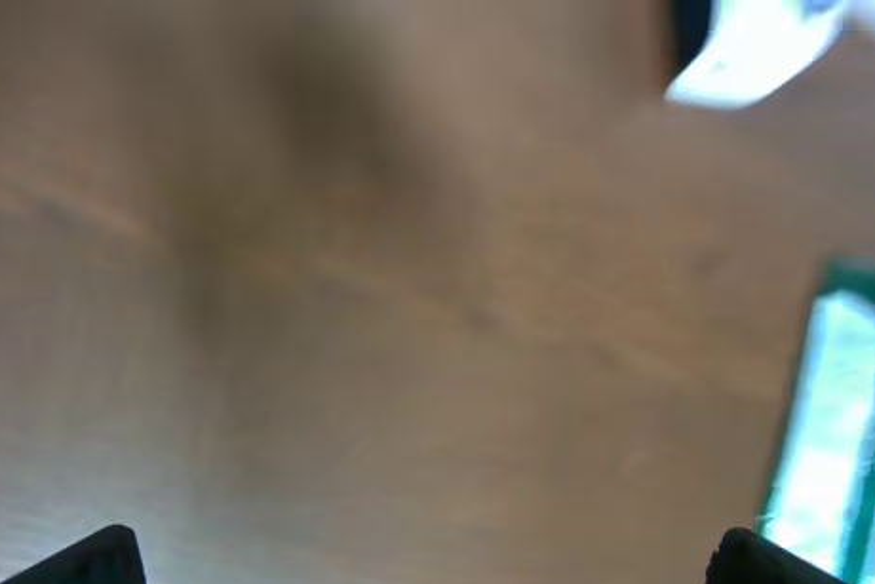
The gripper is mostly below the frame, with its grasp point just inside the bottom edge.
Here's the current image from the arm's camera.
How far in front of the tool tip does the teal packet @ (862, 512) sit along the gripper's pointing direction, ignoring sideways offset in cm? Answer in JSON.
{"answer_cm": 24.8}

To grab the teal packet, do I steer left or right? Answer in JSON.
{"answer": "right"}

